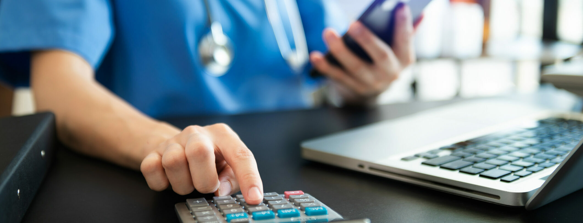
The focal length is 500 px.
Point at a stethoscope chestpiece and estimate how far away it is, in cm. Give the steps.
Location: (215, 50)
Edge pixels: (214, 21), (217, 76)
Apparent size = sqrt((217 - 214)**2 + (76 - 21)**2) = 55 px
Physical size ~ 6.3 cm
Depth = focal length * physical size / apparent size = 500 * 6.3 / 55 = 57.3 cm
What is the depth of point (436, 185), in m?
0.269
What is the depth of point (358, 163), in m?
0.309
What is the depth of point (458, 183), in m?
0.258
